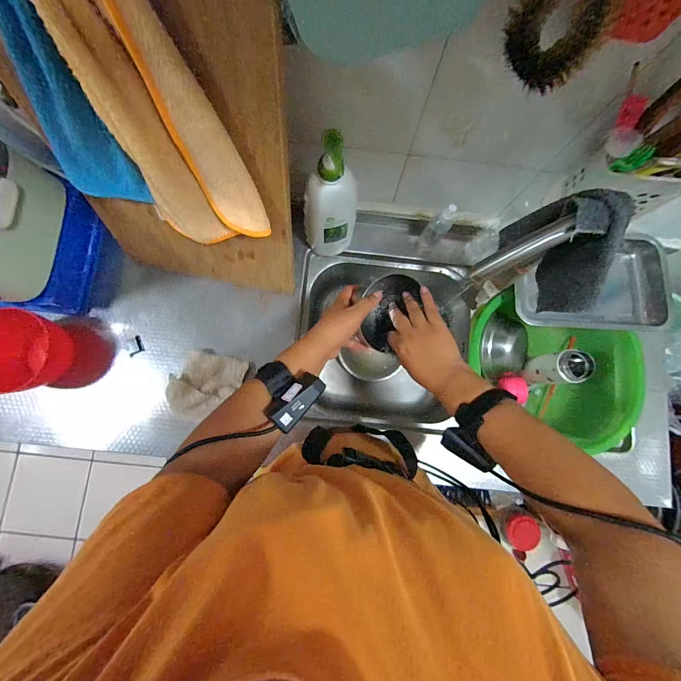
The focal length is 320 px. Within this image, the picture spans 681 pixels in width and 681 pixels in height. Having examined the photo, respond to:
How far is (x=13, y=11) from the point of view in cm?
28.3

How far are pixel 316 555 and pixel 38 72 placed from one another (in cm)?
51.8

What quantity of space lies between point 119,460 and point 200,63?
1.62 metres

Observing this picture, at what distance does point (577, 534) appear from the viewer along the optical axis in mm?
288

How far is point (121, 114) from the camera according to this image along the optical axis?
0.33m

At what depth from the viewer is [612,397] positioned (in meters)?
0.69

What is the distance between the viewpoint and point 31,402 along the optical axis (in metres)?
1.24

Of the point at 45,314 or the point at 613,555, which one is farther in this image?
the point at 45,314

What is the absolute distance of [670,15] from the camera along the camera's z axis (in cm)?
29.1

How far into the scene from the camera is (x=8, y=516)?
4.223 ft

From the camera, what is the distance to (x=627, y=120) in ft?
1.20

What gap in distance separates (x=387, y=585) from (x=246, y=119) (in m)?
0.46

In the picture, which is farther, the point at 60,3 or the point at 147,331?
the point at 147,331

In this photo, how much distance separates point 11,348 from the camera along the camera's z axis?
1.925ft

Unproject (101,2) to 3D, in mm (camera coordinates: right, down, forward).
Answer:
(-200, -282, 269)

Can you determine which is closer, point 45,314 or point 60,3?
point 60,3

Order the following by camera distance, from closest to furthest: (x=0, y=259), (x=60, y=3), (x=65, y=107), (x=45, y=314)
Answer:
(x=60, y=3) → (x=65, y=107) → (x=0, y=259) → (x=45, y=314)

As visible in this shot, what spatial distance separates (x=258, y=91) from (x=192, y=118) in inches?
3.14

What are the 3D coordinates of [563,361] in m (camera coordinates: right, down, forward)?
(0.423, 0.040, 0.609)

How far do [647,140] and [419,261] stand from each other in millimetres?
388

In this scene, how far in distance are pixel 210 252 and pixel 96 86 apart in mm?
285

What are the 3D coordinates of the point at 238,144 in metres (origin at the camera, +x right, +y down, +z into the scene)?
(-0.124, -0.239, 0.392)

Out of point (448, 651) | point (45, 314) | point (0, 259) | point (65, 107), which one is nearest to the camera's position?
point (448, 651)
